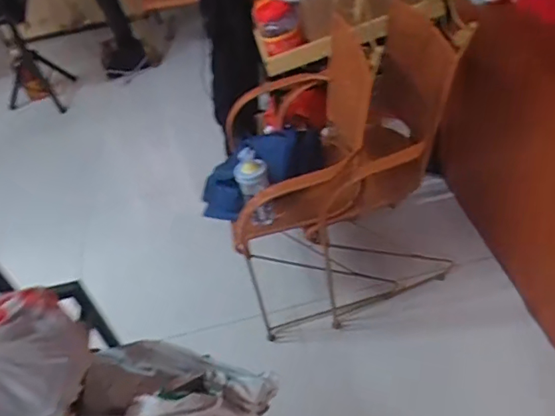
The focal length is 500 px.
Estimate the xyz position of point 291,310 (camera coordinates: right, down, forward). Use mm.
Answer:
(47, 330, 1610)

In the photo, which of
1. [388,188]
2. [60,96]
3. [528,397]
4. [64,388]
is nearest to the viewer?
[64,388]

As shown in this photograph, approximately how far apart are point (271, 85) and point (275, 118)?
0.210m

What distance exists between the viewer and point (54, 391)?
0.705m

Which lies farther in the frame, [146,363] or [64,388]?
[146,363]

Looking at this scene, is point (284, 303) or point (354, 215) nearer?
point (354, 215)

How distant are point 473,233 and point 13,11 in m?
2.147

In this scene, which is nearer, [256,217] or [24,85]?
[256,217]

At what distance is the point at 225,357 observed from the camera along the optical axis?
61.25 inches

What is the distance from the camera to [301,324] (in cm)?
156.4

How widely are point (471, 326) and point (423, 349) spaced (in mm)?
171

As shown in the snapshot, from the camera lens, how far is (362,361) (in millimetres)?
1534

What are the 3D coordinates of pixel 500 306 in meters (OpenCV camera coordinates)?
(0.706, 0.313, 1.558)

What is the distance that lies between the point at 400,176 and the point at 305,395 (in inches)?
29.64

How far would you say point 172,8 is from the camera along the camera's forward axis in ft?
8.500

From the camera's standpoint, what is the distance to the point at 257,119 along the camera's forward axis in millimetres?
1898

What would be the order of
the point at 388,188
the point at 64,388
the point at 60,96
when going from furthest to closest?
the point at 60,96
the point at 388,188
the point at 64,388

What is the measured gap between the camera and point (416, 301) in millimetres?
1568

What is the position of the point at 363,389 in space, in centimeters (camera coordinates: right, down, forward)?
(26.7, 56.4, 154.5)

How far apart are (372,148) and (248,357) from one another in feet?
2.447

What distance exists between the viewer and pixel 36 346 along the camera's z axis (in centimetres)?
71.9

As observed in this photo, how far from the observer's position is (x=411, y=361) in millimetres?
1527

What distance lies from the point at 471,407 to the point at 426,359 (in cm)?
19.5
